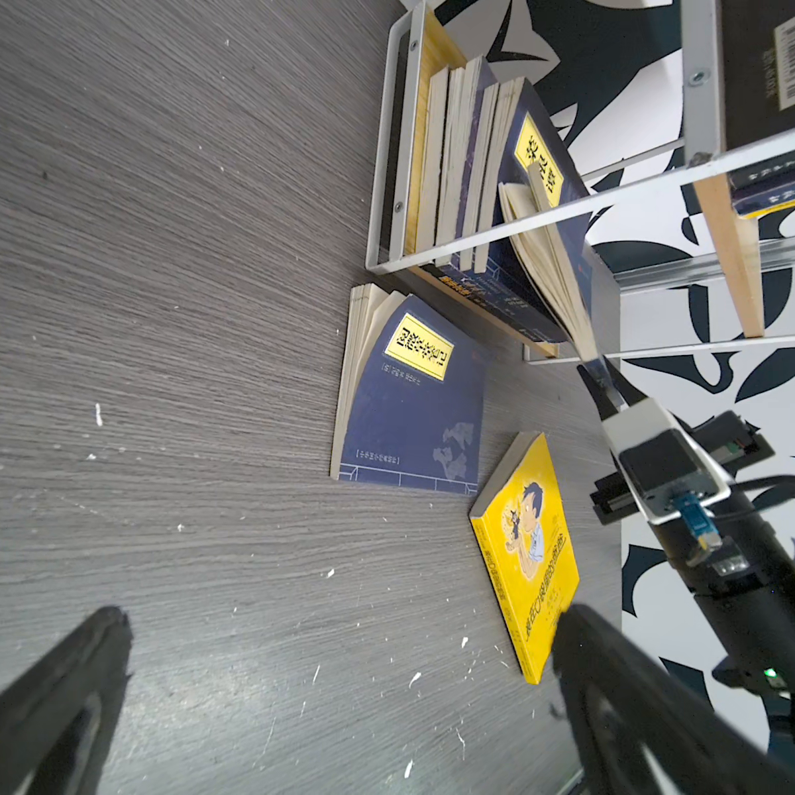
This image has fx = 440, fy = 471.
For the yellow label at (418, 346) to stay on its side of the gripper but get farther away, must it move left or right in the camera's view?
right
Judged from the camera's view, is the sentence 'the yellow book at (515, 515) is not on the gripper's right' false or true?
false
